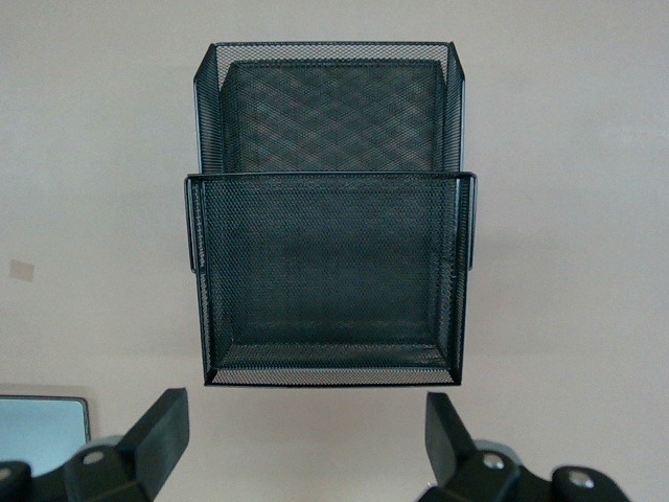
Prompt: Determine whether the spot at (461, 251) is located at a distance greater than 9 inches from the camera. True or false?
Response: true

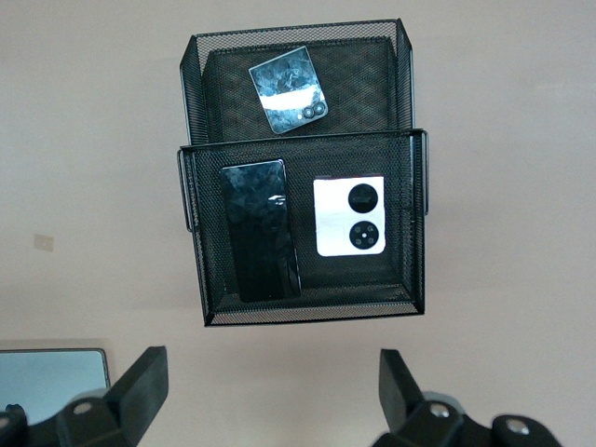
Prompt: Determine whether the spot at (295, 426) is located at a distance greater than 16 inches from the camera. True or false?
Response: true

